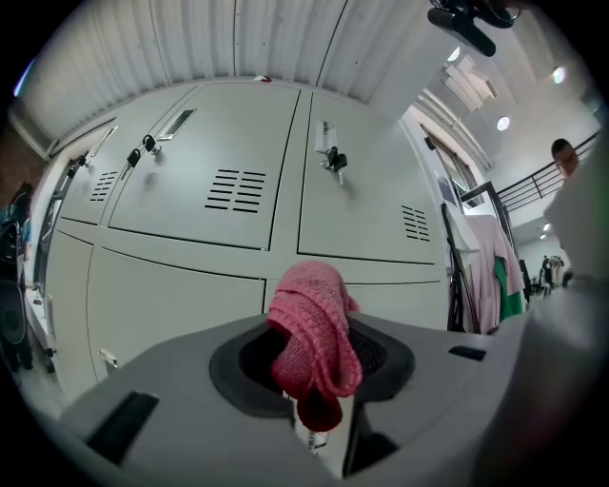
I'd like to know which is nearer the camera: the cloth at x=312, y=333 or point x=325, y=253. cloth at x=312, y=333
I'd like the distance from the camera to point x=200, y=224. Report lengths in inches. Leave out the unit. 5.7
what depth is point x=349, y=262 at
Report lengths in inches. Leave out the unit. 6.8
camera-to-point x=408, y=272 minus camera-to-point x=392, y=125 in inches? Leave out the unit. -4.8
